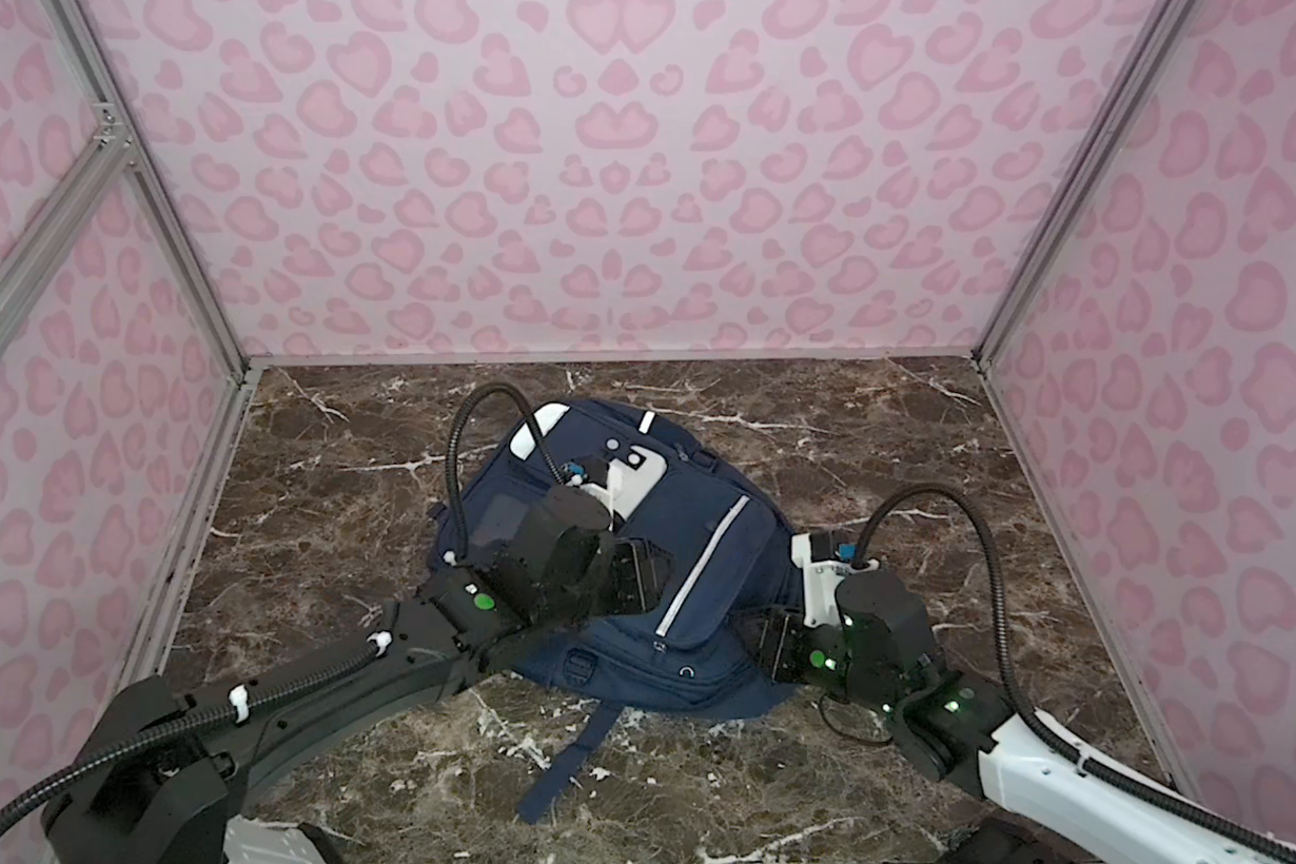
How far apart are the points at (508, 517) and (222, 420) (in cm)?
55.1
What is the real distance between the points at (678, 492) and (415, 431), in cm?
40.3
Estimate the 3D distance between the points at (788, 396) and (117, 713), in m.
0.962
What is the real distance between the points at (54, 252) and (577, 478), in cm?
58.8
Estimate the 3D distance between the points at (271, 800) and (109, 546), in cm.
37.5
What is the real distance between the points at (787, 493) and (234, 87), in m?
0.861
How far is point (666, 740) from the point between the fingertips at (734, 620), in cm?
15.8
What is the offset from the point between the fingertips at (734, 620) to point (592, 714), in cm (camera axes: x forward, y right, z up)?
4.7, -14.9, -11.7
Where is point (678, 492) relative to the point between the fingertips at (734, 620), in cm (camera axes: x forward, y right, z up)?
15.0, -4.0, 12.2
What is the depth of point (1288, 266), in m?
0.761
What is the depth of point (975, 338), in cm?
125.8
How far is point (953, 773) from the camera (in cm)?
60.5
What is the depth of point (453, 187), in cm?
104.4
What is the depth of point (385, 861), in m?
0.790
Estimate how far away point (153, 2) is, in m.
0.863
